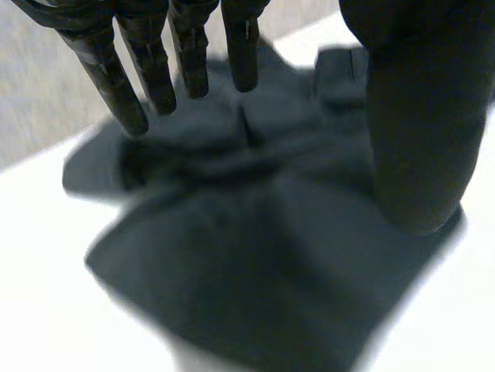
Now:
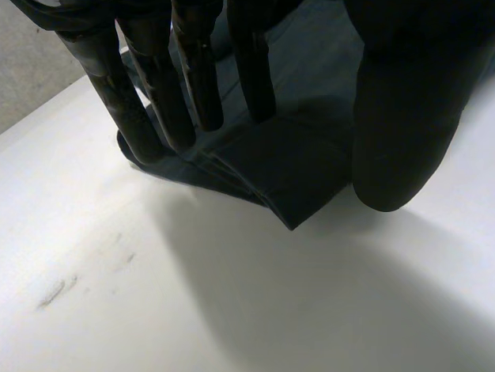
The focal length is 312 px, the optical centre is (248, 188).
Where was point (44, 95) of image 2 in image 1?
[56, 139]
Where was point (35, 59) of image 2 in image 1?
[55, 108]
